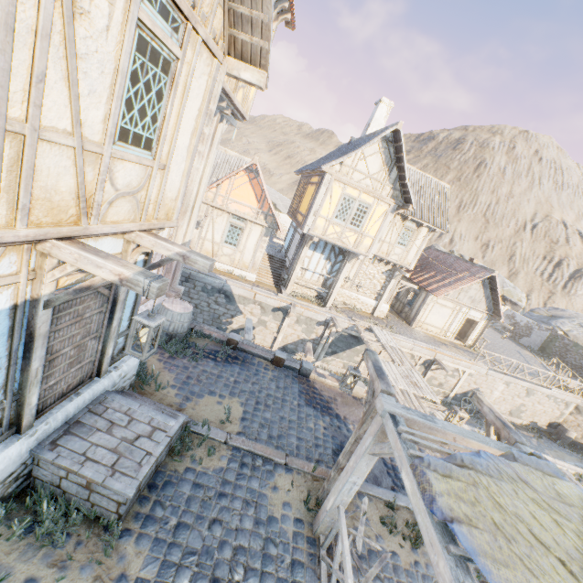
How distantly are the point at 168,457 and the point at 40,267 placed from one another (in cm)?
424

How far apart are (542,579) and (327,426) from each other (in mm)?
5846

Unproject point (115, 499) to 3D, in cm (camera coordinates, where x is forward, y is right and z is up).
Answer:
(427, -256, -302)

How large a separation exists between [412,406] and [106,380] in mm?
9661

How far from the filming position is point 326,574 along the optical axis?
4.84 meters

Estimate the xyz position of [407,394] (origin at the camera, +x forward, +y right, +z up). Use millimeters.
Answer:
(11392, 4517, -4022)

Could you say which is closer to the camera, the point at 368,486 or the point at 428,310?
the point at 368,486

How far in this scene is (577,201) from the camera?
2958 inches

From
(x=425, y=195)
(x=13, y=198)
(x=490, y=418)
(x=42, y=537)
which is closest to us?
(x=13, y=198)

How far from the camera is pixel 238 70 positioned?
535 centimetres

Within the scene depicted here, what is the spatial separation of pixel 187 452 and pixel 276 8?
436 inches

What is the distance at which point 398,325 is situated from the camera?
21166 mm

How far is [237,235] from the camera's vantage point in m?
16.6

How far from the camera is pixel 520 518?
10.9 feet

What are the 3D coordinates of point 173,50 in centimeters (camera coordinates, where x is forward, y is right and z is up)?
(374, -151, 308)

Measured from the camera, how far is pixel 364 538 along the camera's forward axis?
18.6 ft

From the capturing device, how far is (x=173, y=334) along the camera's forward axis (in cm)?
883

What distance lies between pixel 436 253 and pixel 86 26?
27.6 m

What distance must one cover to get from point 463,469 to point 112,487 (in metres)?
4.82

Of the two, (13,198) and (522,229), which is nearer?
(13,198)

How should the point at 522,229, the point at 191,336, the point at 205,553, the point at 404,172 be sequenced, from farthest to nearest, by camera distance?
1. the point at 522,229
2. the point at 404,172
3. the point at 191,336
4. the point at 205,553

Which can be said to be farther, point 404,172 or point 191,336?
point 404,172

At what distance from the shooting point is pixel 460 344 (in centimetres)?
2312
